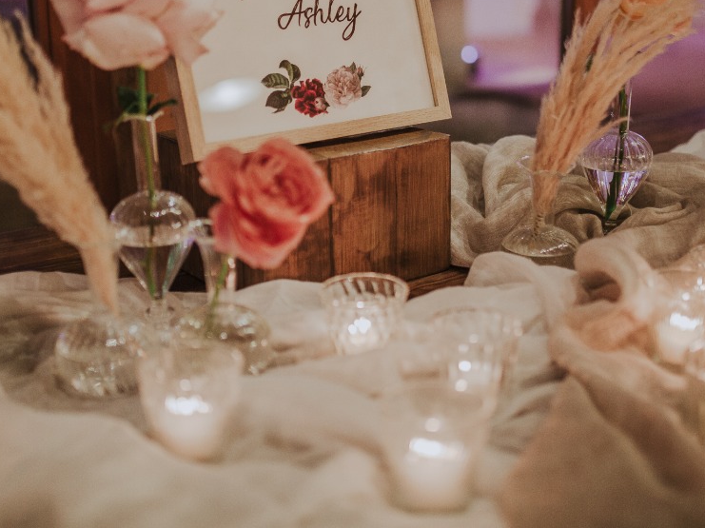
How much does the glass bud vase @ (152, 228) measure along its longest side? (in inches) Approx. 4.9 in
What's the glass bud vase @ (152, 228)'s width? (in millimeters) Approx. 46 mm
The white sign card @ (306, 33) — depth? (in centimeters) Approx. 97.1 cm
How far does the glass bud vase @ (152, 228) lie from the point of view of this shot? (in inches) Approx. 32.1 in
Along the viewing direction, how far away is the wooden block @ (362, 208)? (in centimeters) Approx. 96.5 cm
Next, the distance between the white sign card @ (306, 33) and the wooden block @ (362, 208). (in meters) Approx. 0.127 m
